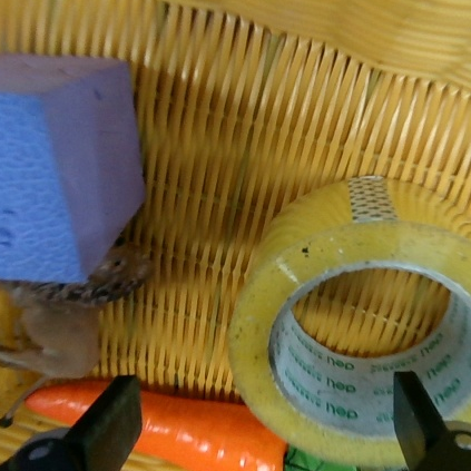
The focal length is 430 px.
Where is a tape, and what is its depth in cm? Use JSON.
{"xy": [324, 399], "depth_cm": 18.6}
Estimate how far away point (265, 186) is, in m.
0.182
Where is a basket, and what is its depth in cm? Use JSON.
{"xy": [295, 72], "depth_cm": 16.2}
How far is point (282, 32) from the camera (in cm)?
15.5
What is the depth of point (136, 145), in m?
0.173
